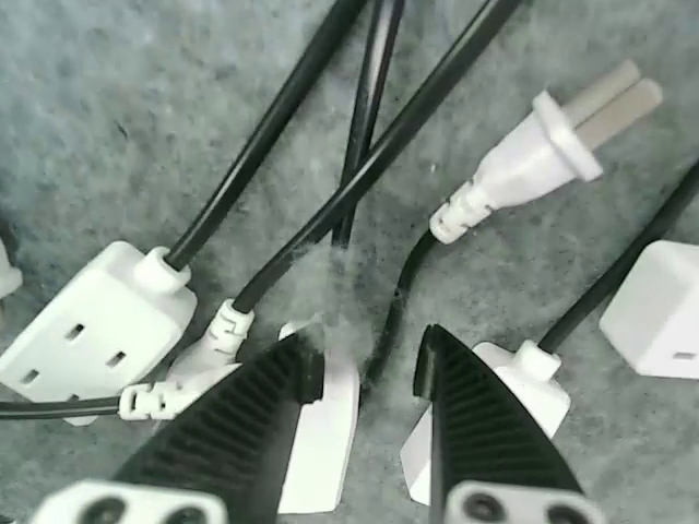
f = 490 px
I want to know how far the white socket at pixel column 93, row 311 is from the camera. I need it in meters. The depth is 0.120 m.
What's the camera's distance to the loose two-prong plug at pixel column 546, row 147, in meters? Depth: 0.098 m.
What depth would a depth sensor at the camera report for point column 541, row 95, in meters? Estimated at 0.105 m.
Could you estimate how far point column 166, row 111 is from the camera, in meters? Looks like 0.110 m.
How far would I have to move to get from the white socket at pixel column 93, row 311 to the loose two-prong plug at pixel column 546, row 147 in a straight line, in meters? Somewhere around 0.109 m.
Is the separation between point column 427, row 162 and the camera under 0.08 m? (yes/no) no
